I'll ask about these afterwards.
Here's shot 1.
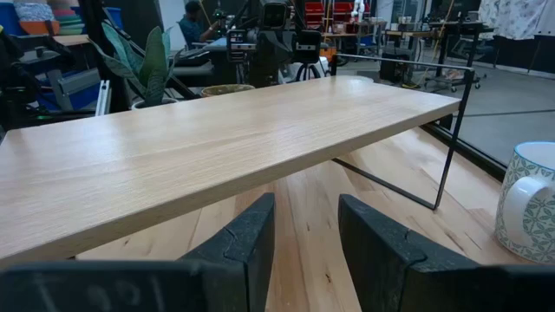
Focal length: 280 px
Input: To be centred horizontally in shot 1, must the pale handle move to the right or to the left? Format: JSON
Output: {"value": "left"}
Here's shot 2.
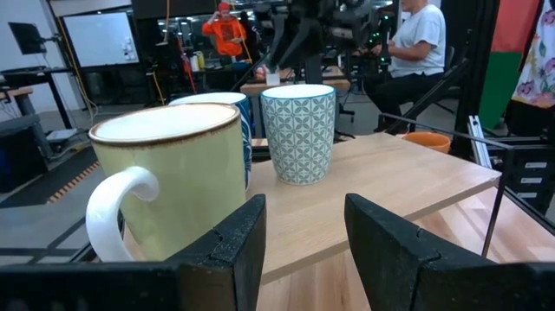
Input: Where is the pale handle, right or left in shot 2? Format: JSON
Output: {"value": "left"}
